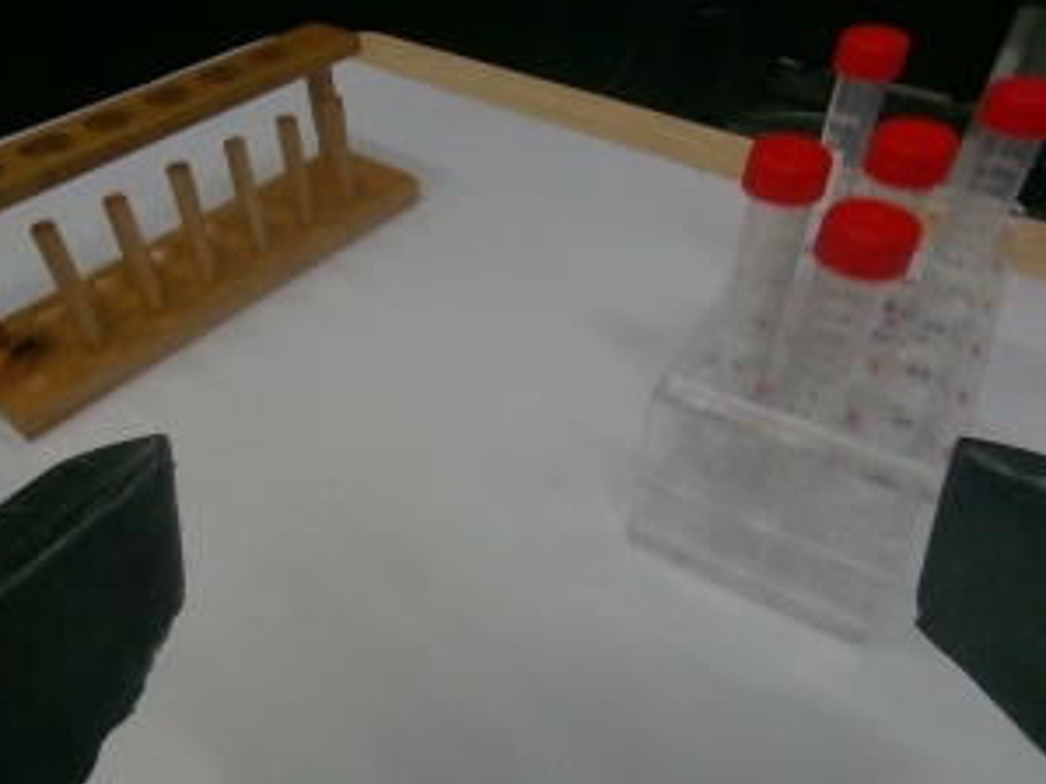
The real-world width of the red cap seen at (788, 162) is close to 2.0 cm.
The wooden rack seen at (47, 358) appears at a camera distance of 32.4 cm.
